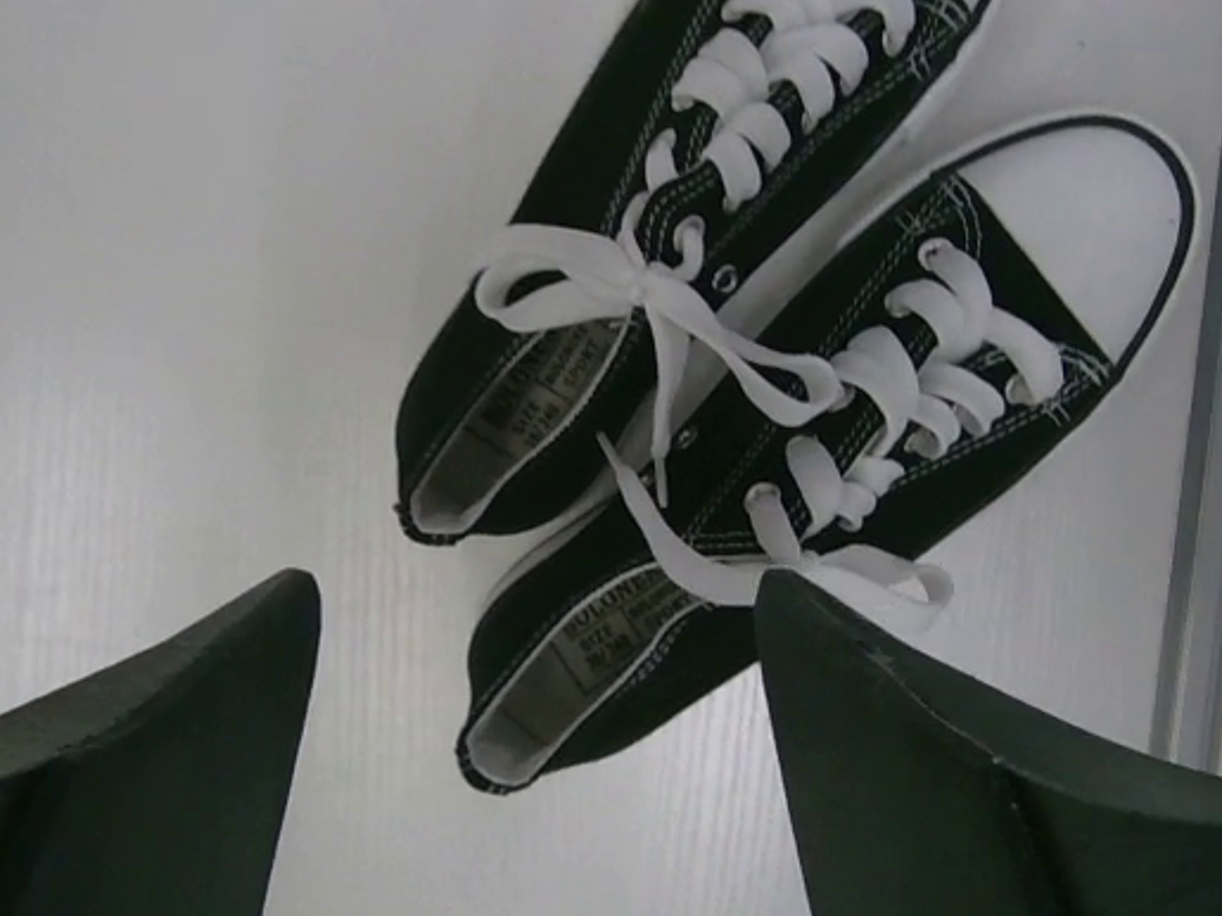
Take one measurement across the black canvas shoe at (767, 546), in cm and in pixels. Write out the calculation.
Physical span ≈ 24.2 cm
Opposite edges: (526, 784), (1173, 149)
Span in the image = √((1173 − 526)² + (784 − 149)²) = 907 px
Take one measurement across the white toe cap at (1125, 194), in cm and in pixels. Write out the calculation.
Physical span ≈ 5.0 cm
Opposite edges: (1037, 266), (1176, 154)
Span in the image = √((1176 − 1037)² + (266 − 154)²) = 179 px
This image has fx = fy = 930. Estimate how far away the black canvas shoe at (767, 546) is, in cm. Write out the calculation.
Distance = focal length × physical span / span in the image = 930 × 24.2 / 907 = 24.8 cm
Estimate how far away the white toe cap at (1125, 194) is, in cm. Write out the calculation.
Distance = focal length × physical span / span in the image = 930 × 5.0 / 179 = 26.0 cm
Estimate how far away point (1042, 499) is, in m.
0.291
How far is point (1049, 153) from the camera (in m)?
0.251
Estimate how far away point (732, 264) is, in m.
0.252
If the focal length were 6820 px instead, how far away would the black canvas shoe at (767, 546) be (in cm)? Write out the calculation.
Distance = focal length × physical span / span in the image = 6820 × 24.2 / 907 = 182.0 cm
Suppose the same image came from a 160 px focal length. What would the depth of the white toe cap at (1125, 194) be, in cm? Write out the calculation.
Distance = focal length × physical span / span in the image = 160 × 5.0 / 179 = 4.5 cm
